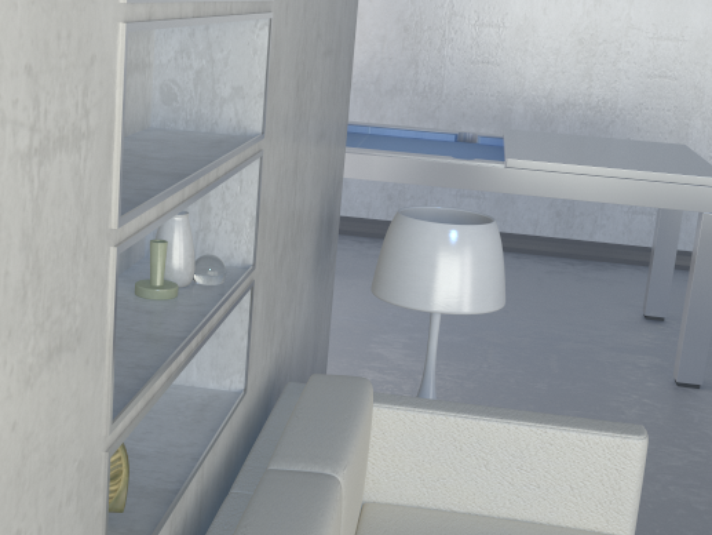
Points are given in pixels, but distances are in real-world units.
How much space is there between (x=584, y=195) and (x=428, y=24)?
258 centimetres

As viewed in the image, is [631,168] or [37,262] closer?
[37,262]

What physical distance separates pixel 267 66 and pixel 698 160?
3541mm

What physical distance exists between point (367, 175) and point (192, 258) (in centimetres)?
290

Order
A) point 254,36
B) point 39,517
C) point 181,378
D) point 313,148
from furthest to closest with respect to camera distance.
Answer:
point 313,148 > point 181,378 > point 254,36 > point 39,517

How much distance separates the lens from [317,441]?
226cm

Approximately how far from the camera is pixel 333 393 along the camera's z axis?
8.32ft

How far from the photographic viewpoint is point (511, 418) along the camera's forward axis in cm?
269

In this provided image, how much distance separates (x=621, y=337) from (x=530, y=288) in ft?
2.87

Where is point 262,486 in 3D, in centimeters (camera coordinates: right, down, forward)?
(-16, 37, 205)

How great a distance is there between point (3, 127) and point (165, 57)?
1.28 m

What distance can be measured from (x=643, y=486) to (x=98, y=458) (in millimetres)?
2867

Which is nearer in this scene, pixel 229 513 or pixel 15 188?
pixel 15 188

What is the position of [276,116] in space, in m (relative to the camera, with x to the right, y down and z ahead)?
(-0.16, -0.30, 2.42)

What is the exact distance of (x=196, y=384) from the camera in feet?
7.86

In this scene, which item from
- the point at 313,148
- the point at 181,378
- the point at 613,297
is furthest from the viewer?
the point at 613,297

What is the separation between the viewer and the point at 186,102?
7.47 feet

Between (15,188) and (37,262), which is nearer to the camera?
(15,188)

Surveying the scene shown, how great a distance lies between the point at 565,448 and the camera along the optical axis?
267 centimetres

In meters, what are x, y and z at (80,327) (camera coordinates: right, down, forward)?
(-0.30, 0.06, 1.29)

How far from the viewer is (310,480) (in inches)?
81.9

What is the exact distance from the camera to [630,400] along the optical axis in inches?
190

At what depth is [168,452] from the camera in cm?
205
